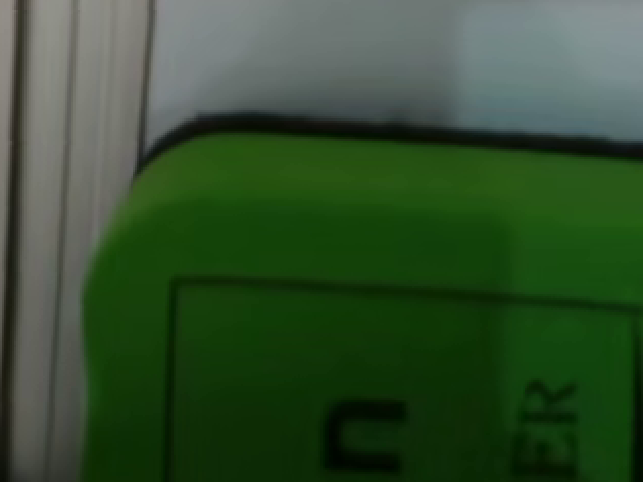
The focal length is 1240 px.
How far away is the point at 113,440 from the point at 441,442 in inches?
1.00

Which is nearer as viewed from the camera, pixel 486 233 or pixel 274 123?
pixel 486 233

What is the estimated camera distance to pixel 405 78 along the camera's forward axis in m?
0.111

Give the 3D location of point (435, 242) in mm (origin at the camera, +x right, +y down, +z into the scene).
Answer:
(9, 0, 92)

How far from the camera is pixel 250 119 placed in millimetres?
113

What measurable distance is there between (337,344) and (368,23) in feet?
0.103

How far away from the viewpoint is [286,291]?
0.093m

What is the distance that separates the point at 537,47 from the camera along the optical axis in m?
0.110

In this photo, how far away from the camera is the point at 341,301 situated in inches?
3.68

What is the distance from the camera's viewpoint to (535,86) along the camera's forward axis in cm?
11.1

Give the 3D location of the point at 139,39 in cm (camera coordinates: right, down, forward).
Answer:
(-1.6, -1.8, 11.1)

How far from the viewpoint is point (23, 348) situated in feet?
0.405

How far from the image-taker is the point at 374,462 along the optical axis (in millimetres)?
97

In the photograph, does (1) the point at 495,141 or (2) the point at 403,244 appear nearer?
(2) the point at 403,244

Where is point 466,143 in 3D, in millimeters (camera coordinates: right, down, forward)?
(13, -9, 114)

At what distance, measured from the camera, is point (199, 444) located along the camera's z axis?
97 millimetres

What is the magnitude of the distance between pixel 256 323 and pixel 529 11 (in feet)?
0.125

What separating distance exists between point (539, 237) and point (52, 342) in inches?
2.11

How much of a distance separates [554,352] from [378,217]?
17mm

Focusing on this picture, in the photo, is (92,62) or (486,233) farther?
(92,62)

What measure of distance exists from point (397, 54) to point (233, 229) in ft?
0.091
